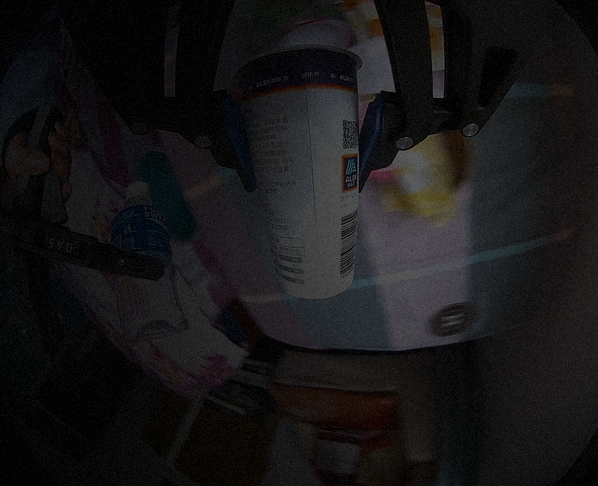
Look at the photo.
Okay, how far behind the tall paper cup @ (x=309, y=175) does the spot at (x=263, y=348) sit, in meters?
Something like 1.327m.
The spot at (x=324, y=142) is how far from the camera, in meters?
0.079m from the camera.
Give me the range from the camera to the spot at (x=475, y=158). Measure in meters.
It's 0.186m away.
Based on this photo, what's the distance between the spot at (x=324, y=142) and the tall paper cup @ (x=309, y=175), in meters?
Looks like 0.014m.
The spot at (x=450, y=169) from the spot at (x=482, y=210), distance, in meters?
Around 0.081m.
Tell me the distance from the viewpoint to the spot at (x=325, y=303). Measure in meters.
About 0.358m.
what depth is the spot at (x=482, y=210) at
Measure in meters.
Roughly 0.212m from the viewpoint.
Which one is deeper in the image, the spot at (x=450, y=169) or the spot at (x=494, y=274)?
The spot at (x=494, y=274).
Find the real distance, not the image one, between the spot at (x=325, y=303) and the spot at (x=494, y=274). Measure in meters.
That's roughly 0.269m.
